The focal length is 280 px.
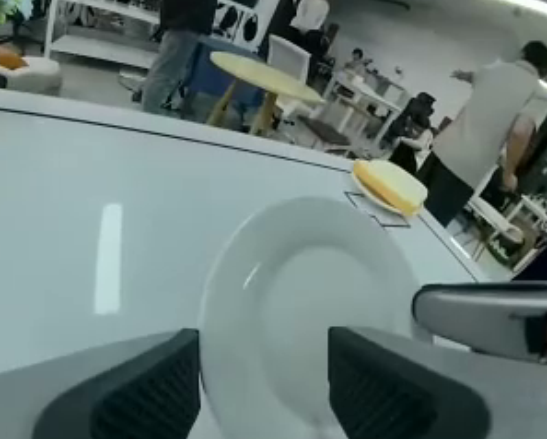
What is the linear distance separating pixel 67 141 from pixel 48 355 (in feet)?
0.642

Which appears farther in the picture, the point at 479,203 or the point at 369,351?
the point at 479,203

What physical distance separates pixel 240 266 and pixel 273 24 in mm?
5495

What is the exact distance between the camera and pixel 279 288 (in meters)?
0.127

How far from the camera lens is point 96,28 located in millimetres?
2357

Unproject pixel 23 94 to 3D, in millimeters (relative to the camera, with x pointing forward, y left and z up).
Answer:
(224, 279, 133)

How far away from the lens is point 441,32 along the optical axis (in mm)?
3918

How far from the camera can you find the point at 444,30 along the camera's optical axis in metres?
3.857

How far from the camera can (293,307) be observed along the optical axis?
0.422 ft

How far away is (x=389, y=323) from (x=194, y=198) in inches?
7.08

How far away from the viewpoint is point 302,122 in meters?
2.005

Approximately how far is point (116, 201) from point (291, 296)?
150 mm

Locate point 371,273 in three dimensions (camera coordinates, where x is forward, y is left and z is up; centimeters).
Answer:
(15.1, -5.4, -3.1)

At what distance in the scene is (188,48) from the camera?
145.0 cm

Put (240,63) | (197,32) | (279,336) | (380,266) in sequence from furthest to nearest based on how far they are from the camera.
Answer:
1. (197,32)
2. (240,63)
3. (380,266)
4. (279,336)

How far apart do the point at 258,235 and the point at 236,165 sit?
0.204 meters

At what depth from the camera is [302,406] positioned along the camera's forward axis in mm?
113

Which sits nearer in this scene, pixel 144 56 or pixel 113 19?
pixel 144 56

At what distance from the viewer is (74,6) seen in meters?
2.017

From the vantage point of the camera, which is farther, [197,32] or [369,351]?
[197,32]

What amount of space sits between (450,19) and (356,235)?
19.345 ft

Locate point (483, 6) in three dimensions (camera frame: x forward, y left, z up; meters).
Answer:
(2.944, -3.262, 3.147)

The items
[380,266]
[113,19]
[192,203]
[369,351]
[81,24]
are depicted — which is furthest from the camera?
[113,19]
